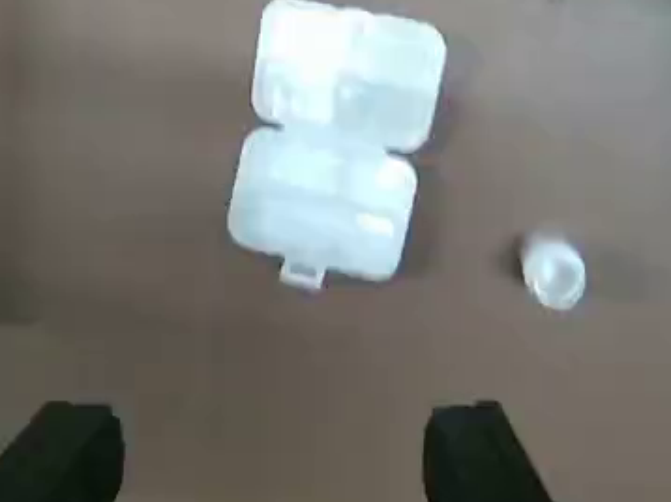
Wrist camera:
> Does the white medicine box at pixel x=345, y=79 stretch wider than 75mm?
yes
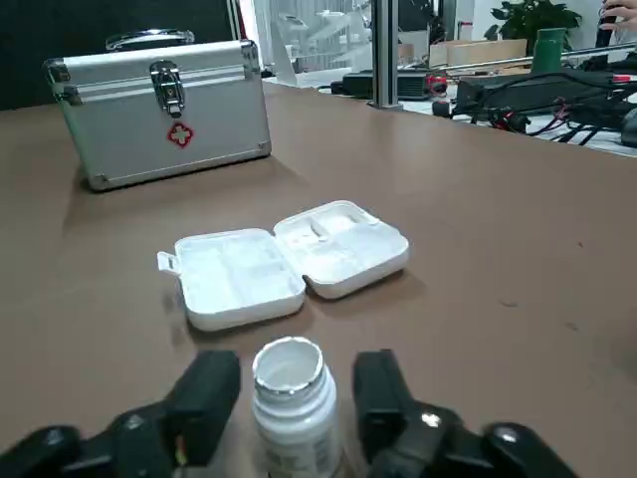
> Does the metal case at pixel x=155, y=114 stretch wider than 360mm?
no
